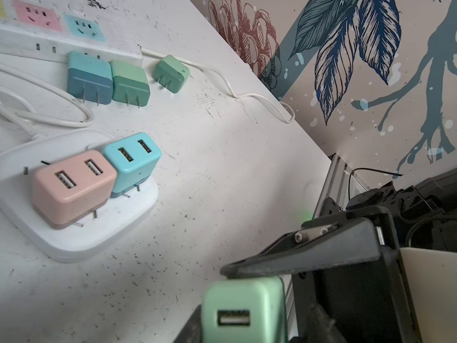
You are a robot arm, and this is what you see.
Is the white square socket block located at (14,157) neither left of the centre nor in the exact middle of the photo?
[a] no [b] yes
[a] no
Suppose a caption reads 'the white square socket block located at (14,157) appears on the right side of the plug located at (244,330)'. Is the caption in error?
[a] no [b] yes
[b] yes
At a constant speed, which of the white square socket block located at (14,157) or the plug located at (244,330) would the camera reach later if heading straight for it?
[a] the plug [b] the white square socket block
[b] the white square socket block
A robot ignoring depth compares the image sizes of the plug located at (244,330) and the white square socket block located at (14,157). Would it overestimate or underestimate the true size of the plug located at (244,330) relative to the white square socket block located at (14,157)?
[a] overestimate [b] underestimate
[a] overestimate
